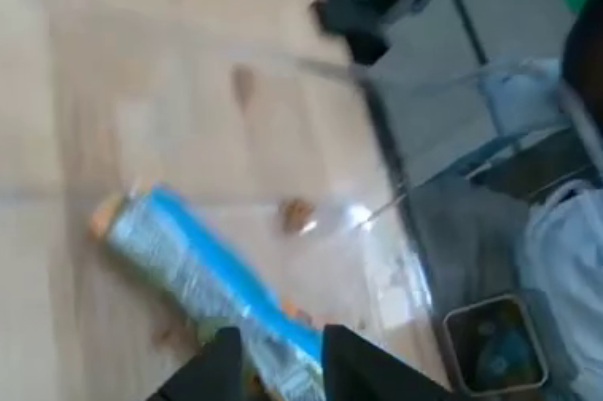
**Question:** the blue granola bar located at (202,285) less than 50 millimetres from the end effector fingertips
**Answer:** no

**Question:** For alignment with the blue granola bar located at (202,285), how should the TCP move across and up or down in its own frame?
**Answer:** 21 millimetres to the left and 21 millimetres down

